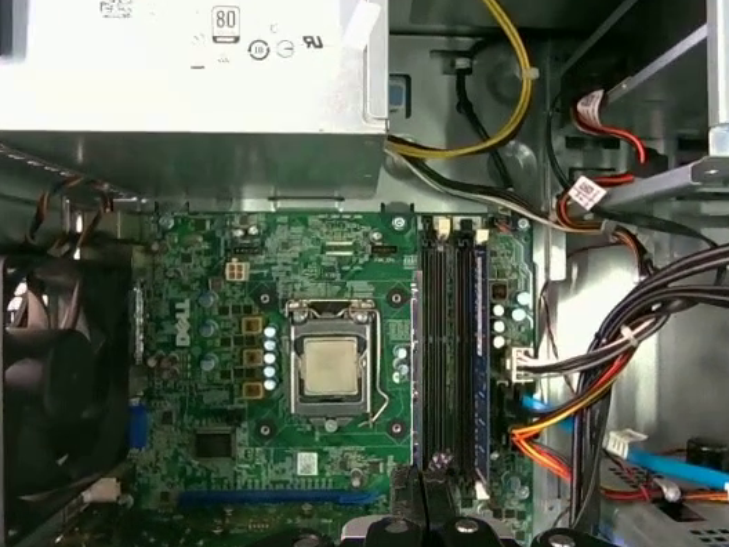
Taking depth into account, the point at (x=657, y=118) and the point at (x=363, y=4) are 0.190 metres apart.
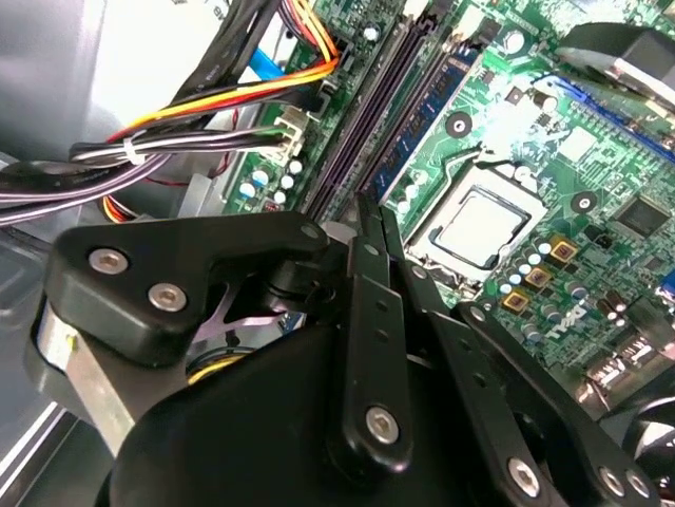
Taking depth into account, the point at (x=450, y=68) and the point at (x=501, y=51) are 0.022 metres apart.
